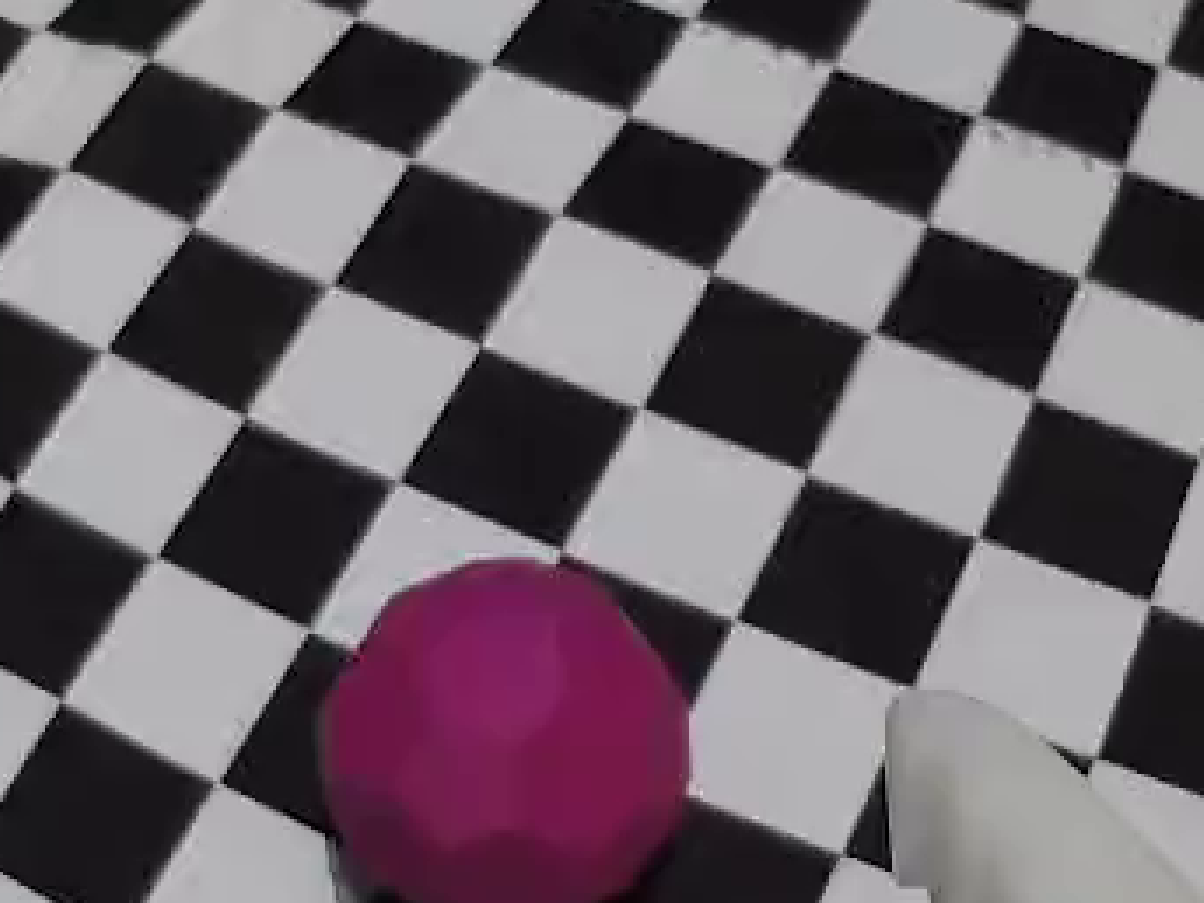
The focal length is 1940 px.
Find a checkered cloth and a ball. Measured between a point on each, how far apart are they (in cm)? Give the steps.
Checkered cloth: at (519, 124), depth ≈ 23.6 cm
Ball: at (505, 743), depth ≈ 15.8 cm
Gap in the image plane ≈ 6.4 cm
Depth gap = 23.6 − 15.8 = 7.8 cm
Total distance = √(gap in the image plane² + depth gap²) = √(6.4² + 7.8²) = 10.1 cm
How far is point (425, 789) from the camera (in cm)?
15.8
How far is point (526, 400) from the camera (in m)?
0.21
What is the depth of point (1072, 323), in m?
0.22
